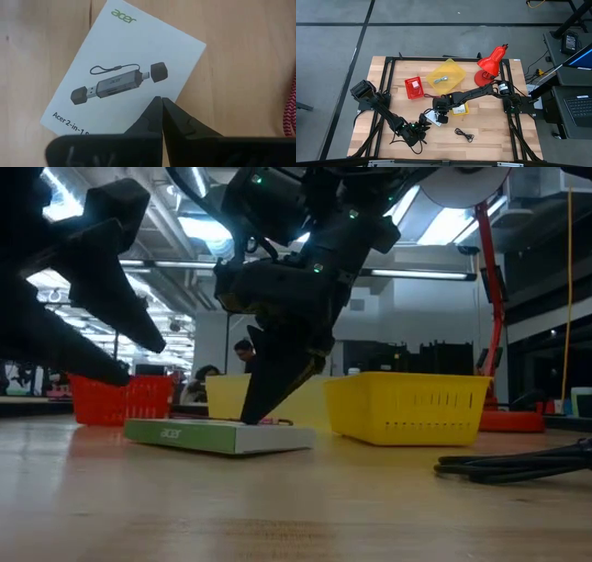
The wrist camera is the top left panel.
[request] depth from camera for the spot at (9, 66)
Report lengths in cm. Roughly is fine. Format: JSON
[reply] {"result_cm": 12}
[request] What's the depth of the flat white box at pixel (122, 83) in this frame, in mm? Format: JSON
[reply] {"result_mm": 112}
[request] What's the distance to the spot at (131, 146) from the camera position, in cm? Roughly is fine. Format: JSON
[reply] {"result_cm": 4}
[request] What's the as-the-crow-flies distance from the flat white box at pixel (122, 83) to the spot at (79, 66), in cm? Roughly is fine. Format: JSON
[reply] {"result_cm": 4}
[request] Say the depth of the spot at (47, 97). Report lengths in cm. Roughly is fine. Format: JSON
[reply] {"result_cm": 12}
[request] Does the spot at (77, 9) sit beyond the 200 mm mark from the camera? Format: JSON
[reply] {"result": false}
